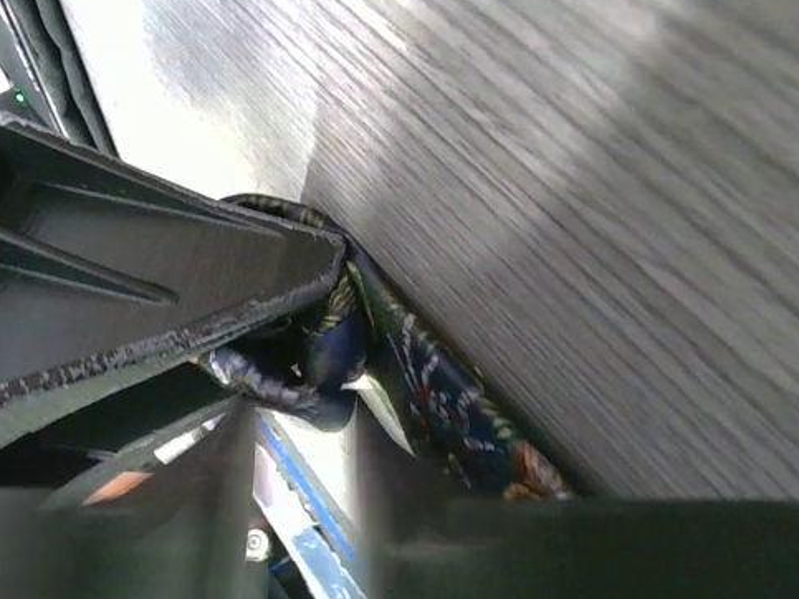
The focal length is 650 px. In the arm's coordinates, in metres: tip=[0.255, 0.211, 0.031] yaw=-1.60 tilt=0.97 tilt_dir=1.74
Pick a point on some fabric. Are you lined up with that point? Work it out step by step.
Fabric: pixel (298, 364)
Spot straight below the gripper: (368, 360)
Offset right in the image: about -0.004 m
Offset up in the image: about 0.009 m
Image right, in the arm's axes = (cos(yaw), sin(yaw)) = (cos(-1.60), sin(-1.60)) = (-0.029, -1.000)
Image up, in the arm's axes = (-sin(yaw), cos(yaw)) = (1.000, -0.029)
Move = offset right * image right + offset up * image up = -0.004 * (-0.029, -1.000) + 0.009 * (1.000, -0.029) = (0.009, 0.004) m
New position = tip + move = (0.255, 0.211) + (0.009, 0.004) = (0.264, 0.215) m
Length of the move = sqrt(0.009^2 + 0.004^2) = 0.010 m
Lined up (within 0.02 m)? 0.010 < 0.02, so yes
